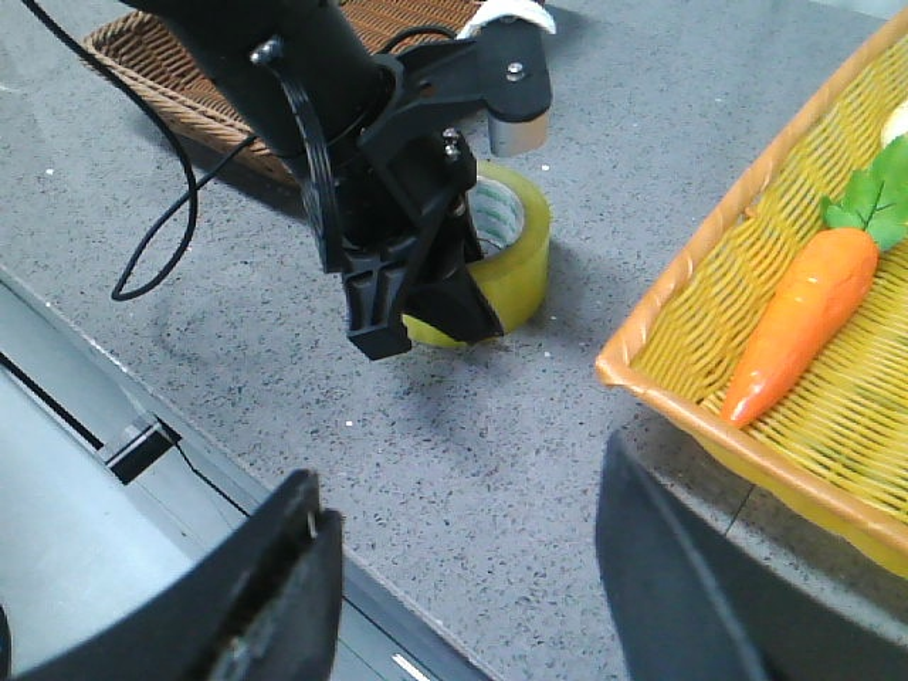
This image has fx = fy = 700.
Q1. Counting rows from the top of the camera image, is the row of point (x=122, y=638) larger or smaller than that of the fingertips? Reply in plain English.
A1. The row number is larger for point (x=122, y=638).

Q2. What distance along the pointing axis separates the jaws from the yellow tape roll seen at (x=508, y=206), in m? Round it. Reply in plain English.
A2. The forward distance from the fingertips along the gripper's axis to the yellow tape roll seen at (x=508, y=206) is 0.31 meters.

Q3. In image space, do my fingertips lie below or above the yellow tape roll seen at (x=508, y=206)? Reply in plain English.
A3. In the shot, the fingertips are below the yellow tape roll seen at (x=508, y=206).

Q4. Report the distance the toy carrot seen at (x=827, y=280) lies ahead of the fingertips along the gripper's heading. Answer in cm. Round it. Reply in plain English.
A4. The fingertips would draw level with the toy carrot seen at (x=827, y=280) after a forward move of 24 centimeters.

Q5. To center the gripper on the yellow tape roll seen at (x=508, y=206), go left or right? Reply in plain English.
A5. Aligning the TCP with the yellow tape roll seen at (x=508, y=206) requires a shift to the right.

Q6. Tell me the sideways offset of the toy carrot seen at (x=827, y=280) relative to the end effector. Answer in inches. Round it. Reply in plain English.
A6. For the fingers to line up with the toy carrot seen at (x=827, y=280), the hand should shift 7 inches right.

